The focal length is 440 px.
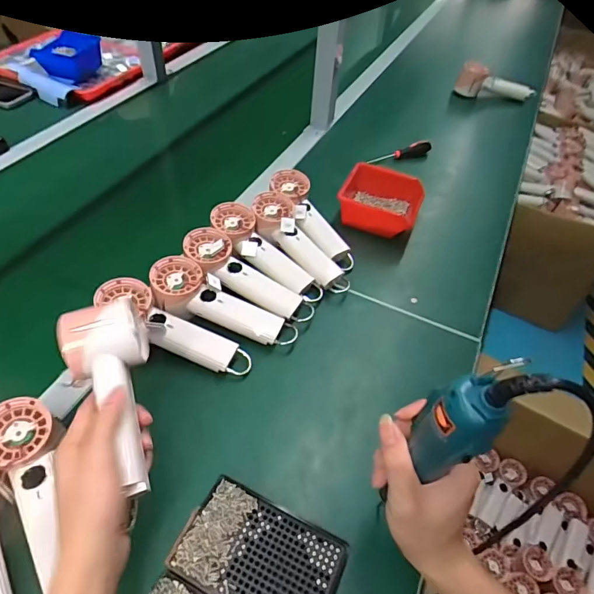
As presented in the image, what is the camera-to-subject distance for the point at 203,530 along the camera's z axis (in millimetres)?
390

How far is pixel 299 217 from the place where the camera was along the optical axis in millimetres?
654

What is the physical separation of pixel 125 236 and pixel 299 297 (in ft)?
1.012

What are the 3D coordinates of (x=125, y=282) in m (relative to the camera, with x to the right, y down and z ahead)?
(-0.208, -0.017, 0.527)

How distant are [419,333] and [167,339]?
1.071 feet

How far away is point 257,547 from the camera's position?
0.391m

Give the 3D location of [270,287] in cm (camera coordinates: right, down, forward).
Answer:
(-3.5, -1.3, 57.3)

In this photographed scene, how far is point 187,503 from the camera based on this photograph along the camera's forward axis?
1.472ft

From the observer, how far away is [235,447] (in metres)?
0.483

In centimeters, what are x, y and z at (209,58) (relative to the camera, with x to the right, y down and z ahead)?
(-21.2, -57.7, 105.1)

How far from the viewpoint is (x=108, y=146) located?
3.596 feet

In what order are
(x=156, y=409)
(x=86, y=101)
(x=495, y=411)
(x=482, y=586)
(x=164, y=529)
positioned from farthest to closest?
(x=86, y=101), (x=156, y=409), (x=164, y=529), (x=482, y=586), (x=495, y=411)

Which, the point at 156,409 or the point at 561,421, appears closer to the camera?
the point at 156,409

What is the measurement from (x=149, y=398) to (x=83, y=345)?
0.464 ft

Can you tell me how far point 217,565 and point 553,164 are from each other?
5.086 feet

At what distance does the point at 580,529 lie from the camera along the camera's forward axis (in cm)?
103.9

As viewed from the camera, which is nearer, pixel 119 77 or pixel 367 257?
pixel 367 257

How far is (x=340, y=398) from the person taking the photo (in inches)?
19.49

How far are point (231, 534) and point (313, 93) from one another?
2.628 ft

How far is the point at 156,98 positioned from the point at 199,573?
1.077 m

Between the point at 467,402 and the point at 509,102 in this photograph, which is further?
the point at 509,102

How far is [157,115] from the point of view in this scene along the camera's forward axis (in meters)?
1.127

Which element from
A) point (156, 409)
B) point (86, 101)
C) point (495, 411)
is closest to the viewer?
point (495, 411)
